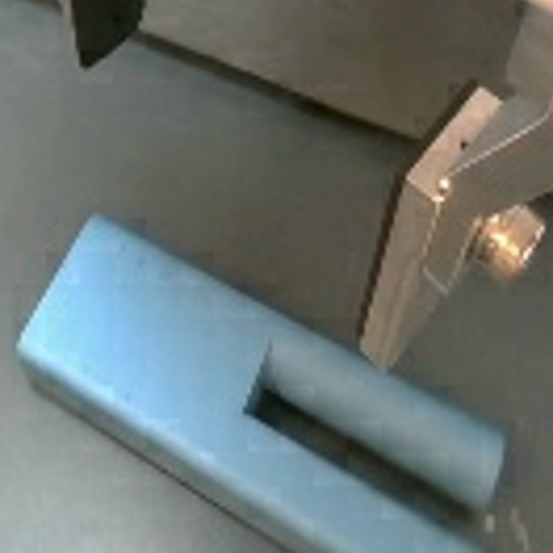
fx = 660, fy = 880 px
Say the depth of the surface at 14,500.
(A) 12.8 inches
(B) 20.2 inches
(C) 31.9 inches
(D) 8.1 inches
D
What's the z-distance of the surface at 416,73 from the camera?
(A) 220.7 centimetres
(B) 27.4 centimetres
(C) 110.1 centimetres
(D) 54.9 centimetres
B
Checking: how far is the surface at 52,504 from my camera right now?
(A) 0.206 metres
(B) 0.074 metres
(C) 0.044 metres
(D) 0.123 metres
A
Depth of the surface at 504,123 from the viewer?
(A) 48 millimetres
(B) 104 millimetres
B
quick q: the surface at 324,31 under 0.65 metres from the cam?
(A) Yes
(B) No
A
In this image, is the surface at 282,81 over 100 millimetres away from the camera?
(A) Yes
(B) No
A
